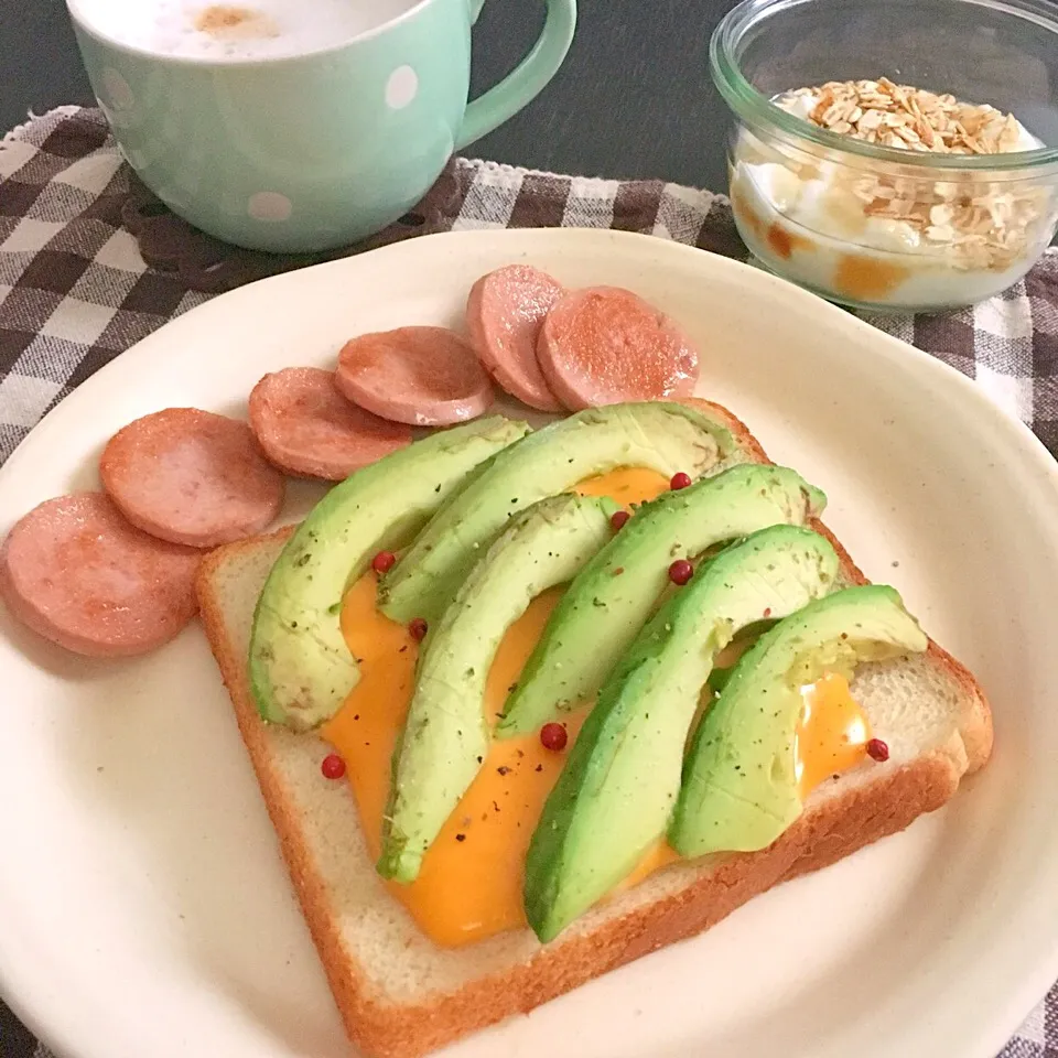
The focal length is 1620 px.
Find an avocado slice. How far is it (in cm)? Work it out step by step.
Position in the image: (657, 721)
Edge pixels: (531, 922), (786, 526)
Size in the image = √((786 - 531)² + (922 - 526)²) = 471 px
Real size ≈ 7.7 cm
Depth = focal length × real size / size in the image = 1620 × 7.7 / 471 = 26.5 cm
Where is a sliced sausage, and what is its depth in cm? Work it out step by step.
Position in the image: (192, 478)
Edge pixels: (101, 456), (282, 500)
Size in the image = √((282 - 101)² + (500 - 456)²) = 186 px
Real size ≈ 3.8 cm
Depth = focal length × real size / size in the image = 1620 × 3.8 / 186 = 33.1 cm
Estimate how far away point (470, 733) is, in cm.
26.8
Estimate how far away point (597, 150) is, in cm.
43.6
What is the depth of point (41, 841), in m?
0.28
